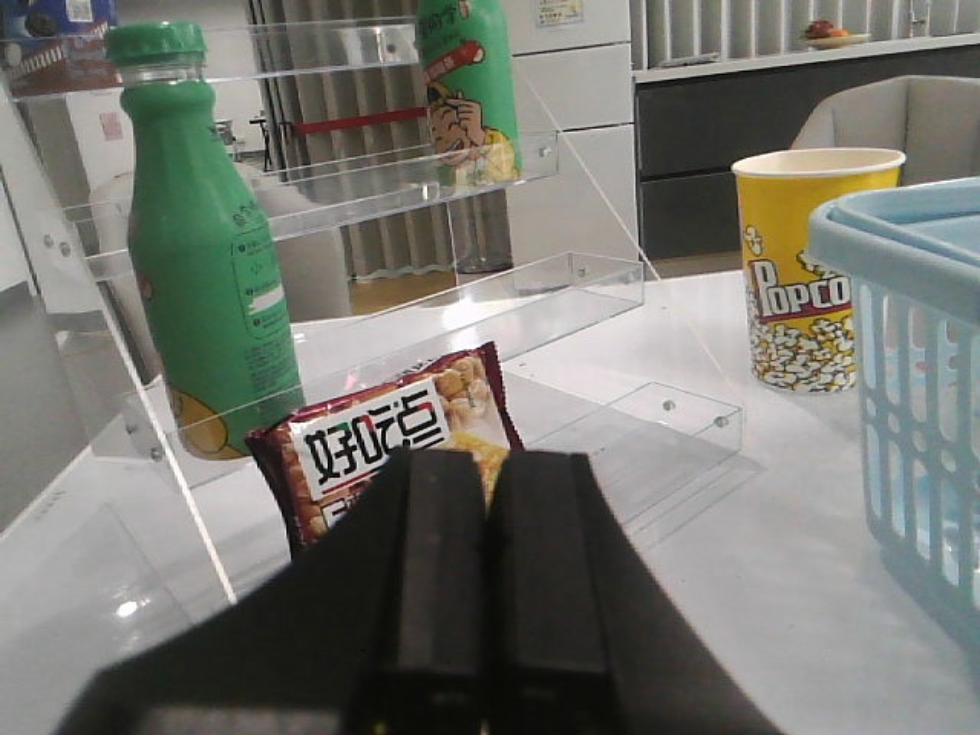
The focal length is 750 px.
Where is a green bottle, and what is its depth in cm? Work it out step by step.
Pixel: (207, 253)
Opposite edges: (129, 254), (268, 219)
Size in pixels = √((268 - 129)² + (254 - 219)²) = 143 px
Actual size ≈ 6.5 cm
Distance from the camera = focal length · actual size / size in pixels = 750 · 6.5 / 143 = 34.1 cm
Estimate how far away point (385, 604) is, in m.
0.078
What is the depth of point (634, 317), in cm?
82.7
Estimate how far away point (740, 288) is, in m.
0.872
